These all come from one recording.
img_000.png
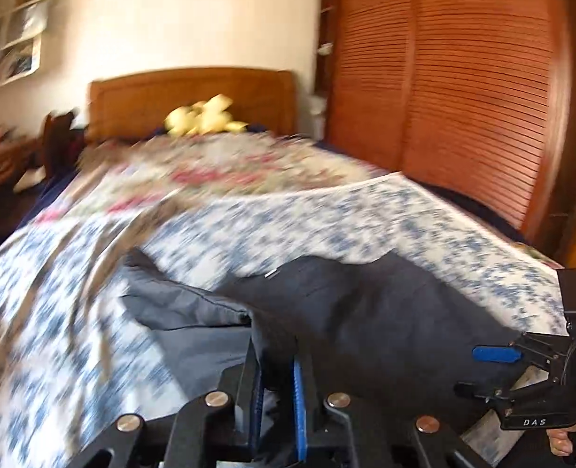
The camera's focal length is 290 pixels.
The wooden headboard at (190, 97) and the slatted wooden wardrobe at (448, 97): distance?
150.5 cm.

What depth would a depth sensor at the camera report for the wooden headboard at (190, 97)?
167.2 cm.

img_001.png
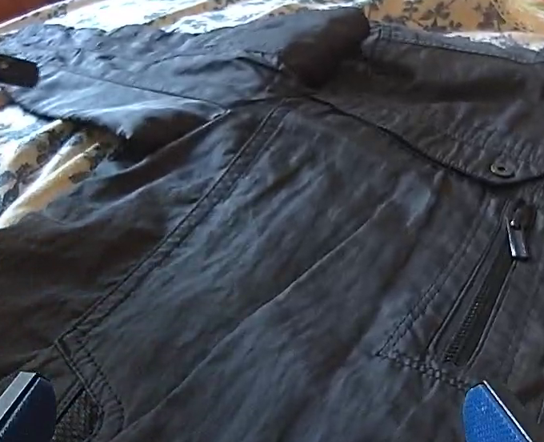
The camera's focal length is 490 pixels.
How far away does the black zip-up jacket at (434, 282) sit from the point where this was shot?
18.1 cm.

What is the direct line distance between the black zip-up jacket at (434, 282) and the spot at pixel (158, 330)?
10.4 cm.

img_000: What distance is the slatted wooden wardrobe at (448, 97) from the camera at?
91.5 cm.

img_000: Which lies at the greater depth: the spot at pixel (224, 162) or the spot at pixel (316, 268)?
The spot at pixel (224, 162).

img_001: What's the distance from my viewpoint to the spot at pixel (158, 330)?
16.2 cm.

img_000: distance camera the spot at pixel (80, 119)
147.7 cm.

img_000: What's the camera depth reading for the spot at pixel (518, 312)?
38.5 cm.

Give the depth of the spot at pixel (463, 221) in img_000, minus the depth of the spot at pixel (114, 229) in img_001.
51.1 cm.

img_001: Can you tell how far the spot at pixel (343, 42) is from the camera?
31.5 cm.

